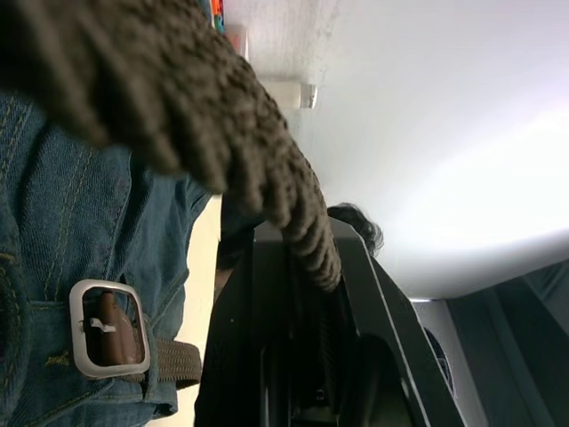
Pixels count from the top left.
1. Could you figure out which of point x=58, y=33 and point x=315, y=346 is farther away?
Point x=315, y=346.
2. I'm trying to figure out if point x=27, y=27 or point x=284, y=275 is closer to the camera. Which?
Point x=27, y=27.
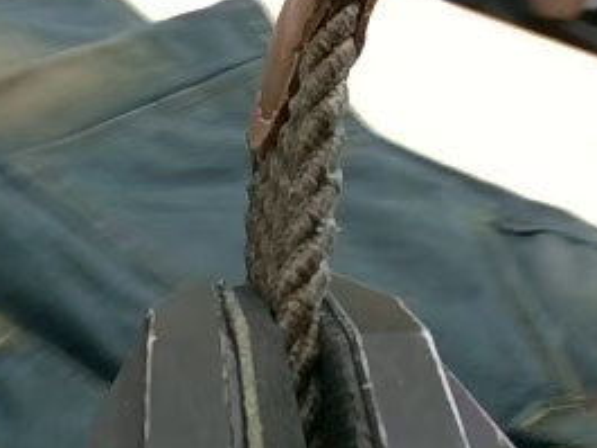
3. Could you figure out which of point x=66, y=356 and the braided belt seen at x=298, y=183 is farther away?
Point x=66, y=356.
